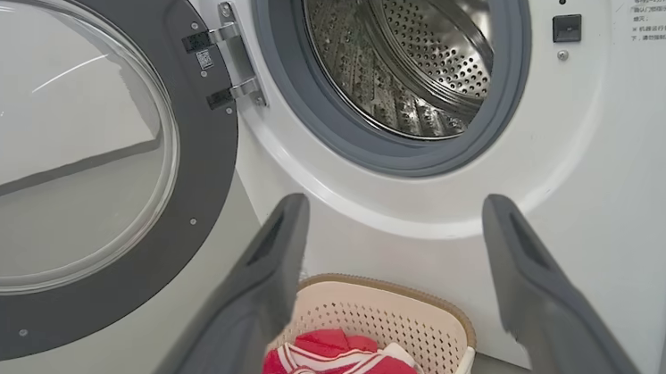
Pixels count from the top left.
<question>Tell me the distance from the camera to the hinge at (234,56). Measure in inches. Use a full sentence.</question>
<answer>The photo places the hinge at (234,56) at a depth of 20.9 inches.</answer>
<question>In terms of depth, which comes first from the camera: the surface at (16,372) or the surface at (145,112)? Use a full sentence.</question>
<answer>Comparing how far the surface at (16,372) and the surface at (145,112) are from the camera, the nearer is the surface at (145,112).</answer>
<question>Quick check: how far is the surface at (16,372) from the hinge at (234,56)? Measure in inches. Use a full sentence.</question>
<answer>The surface at (16,372) and the hinge at (234,56) are 28.4 inches apart.</answer>
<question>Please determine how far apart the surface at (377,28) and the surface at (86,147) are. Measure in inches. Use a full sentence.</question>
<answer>The straight-line distance between the surface at (377,28) and the surface at (86,147) is 19.1 inches.</answer>
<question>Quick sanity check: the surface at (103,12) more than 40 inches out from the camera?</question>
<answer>no</answer>
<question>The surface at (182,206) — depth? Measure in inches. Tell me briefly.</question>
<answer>The surface at (182,206) is at a depth of 21.2 inches.</answer>
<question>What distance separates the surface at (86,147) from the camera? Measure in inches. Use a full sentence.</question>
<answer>The camera is separated from the surface at (86,147) by 18.2 inches.</answer>
